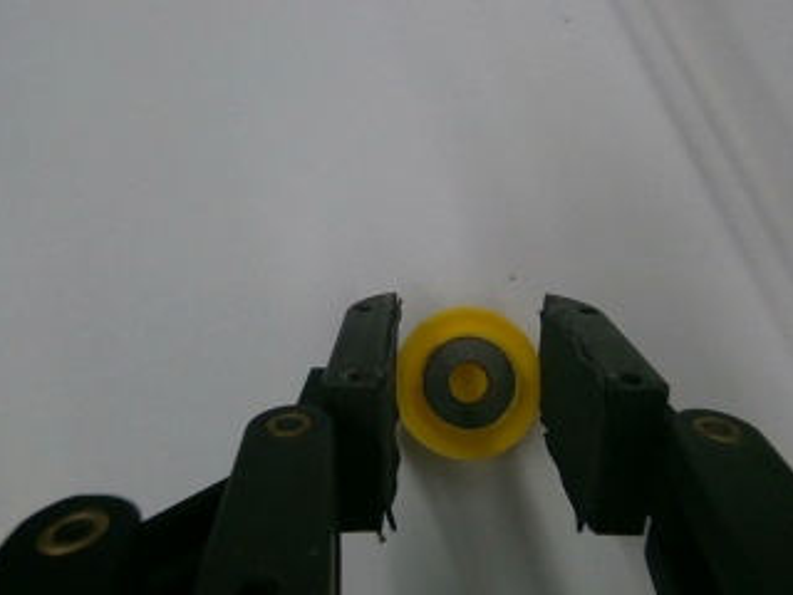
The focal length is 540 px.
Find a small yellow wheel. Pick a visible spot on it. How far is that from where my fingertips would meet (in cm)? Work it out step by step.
Where the fingertips would meet: at (458, 328), depth ≈ 11.2 cm
Small yellow wheel: at (469, 365), depth ≈ 8.8 cm
Forward = object depth - fingertip depth = 8.8 - 11.2 = -2.4 cm
Right of the fingertips ≈ 0.0 cm
Down from the fingertips ≈ 0.5 cm
Straight-line distance = √(forward² + right² + down²) = √((-2.4)² + 0.0² + 0.5²) = 2.5 cm
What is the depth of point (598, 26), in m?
0.141
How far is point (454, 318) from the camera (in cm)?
8.9
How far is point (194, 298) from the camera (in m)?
0.127
